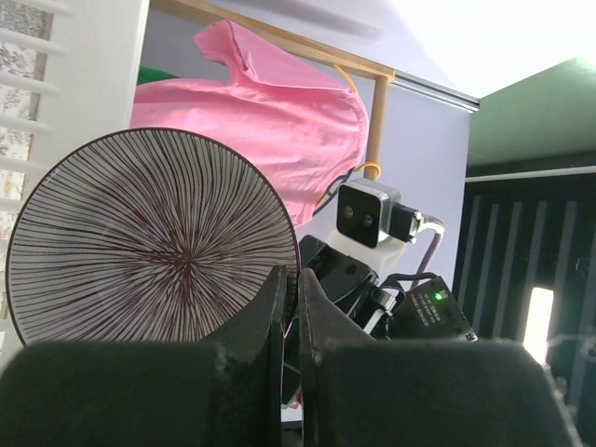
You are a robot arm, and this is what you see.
- Which is closer: the spot at (x=546, y=22), the spot at (x=519, y=283)?
= spot at (x=546, y=22)
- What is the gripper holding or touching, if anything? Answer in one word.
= Bowl
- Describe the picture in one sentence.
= A dark gripper is at the edge of a round, pale dish with thin dark radiating lines, with a pink garment on a wooden rack and some robotic equipment behind it.
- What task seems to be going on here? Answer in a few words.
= Handling a striped bowl
- Please tell me the depth of the striped bowl seen at (x=154, y=237) as seen from the camera. Answer in centimetres. Digits only.
= 15.9
- Figure out the depth difference between the spot at (x=74, y=23) and the closer spot at (x=138, y=385)
Answer in centimetres. Digits only.
= 16.1
- the depth at the spot at (x=142, y=288), in centimetres? Digits only.
= 15.9
